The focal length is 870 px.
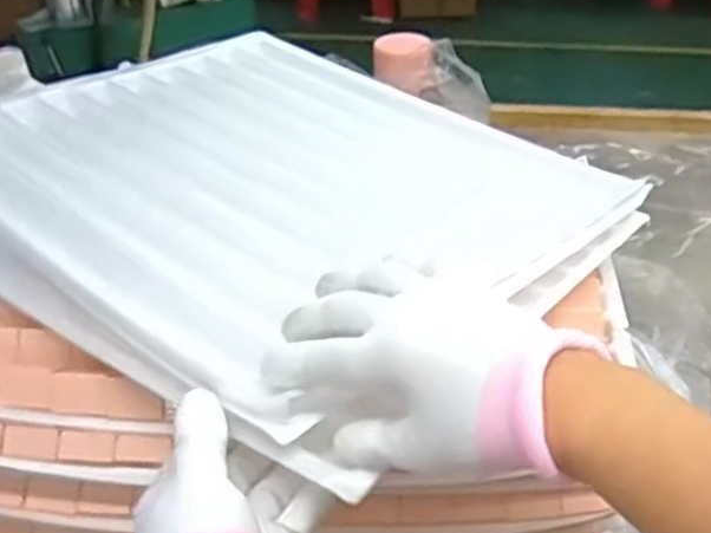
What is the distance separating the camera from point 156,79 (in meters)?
0.720

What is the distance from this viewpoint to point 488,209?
559 mm

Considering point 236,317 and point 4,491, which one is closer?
point 236,317

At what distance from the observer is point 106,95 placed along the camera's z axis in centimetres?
69.2

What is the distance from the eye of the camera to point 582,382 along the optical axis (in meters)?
0.327

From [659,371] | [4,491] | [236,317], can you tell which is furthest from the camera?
[659,371]

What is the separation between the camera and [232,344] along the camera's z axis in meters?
0.434

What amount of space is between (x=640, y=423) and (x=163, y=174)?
378mm

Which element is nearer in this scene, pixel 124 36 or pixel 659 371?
pixel 659 371

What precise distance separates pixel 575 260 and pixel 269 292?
182 mm

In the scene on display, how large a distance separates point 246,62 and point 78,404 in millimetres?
370

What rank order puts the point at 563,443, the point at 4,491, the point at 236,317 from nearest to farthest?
the point at 563,443, the point at 236,317, the point at 4,491

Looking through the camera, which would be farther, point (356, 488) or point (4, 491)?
point (4, 491)

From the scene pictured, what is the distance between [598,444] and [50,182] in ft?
1.312

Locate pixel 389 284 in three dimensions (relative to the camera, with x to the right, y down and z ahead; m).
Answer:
(0.015, 0.008, 0.390)

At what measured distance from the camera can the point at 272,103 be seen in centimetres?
67.9

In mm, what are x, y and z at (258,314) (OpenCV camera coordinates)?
(-49, 26, 455)

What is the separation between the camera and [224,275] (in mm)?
488

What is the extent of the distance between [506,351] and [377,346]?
52mm

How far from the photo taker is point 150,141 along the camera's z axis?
0.631m

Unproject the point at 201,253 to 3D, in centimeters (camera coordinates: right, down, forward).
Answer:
(-8.5, -0.6, 50.6)

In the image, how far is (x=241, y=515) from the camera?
0.348m

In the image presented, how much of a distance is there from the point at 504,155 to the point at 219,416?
313 mm
